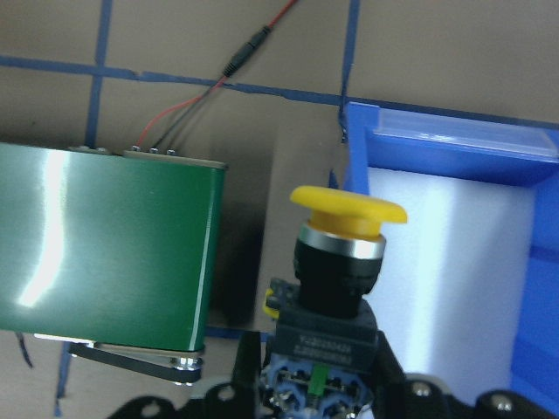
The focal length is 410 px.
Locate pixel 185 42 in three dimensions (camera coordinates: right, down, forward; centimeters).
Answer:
(-9.2, -16.1, 39.0)

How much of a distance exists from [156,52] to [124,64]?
1.30 inches

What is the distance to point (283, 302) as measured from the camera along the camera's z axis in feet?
0.450

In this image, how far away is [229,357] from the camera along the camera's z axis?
400mm

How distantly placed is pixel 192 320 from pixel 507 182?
30.2 centimetres

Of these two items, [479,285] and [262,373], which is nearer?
[262,373]

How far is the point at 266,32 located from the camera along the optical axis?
0.387 m

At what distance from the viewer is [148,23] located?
0.389m

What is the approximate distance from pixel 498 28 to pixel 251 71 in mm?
244

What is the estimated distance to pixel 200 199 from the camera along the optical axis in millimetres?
324

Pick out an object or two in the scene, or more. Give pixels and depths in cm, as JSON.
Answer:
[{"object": "yellow-capped button", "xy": [341, 252], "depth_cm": 12.9}]

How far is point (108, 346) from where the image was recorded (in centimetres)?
32.4

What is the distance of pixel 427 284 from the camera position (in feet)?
1.212

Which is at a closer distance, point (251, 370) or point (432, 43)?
point (251, 370)

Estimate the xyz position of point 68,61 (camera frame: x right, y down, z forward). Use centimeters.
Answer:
(-20.4, -14.2, 38.9)

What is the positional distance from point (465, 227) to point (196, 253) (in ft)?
0.788

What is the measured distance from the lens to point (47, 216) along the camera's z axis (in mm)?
322

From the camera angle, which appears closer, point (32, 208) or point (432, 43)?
point (32, 208)
